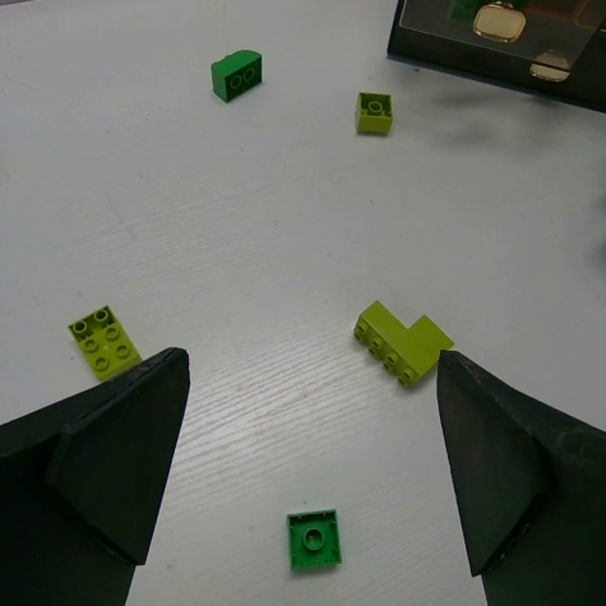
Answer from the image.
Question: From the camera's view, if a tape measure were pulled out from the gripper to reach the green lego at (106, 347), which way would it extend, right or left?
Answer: Left.

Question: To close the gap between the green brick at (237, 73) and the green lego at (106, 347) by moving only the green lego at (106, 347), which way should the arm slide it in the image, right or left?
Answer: Right.

